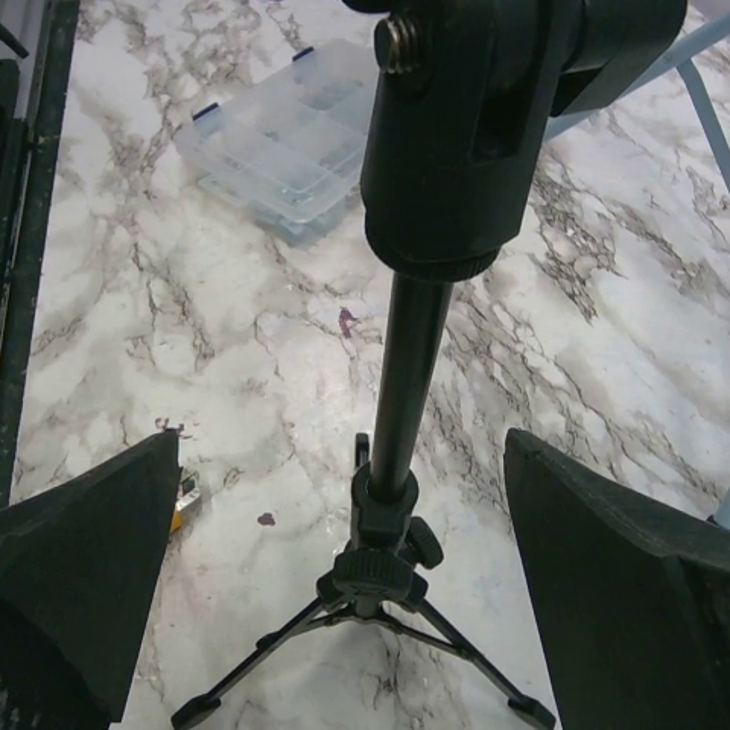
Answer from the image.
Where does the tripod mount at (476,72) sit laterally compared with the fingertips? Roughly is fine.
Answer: Right by 2 cm.
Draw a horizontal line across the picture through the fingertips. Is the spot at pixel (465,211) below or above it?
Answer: Above.
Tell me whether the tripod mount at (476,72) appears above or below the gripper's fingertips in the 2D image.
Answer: Above.
